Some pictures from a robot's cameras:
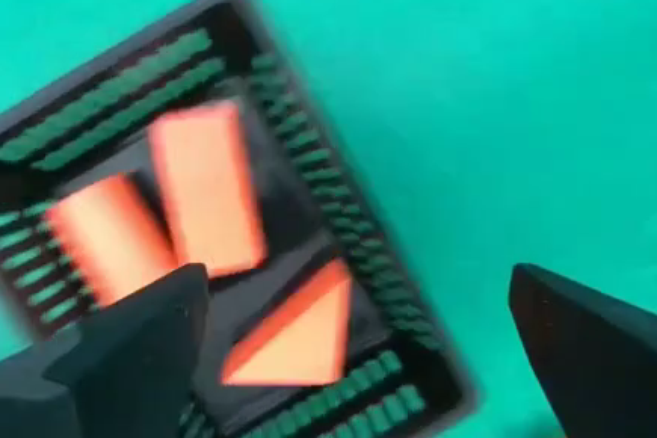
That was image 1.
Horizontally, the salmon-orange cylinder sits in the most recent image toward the left.
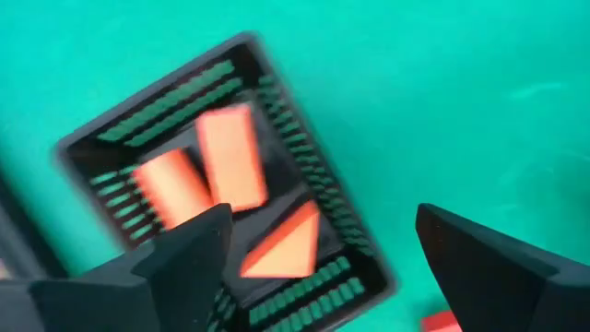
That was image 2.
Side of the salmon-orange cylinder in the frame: left.
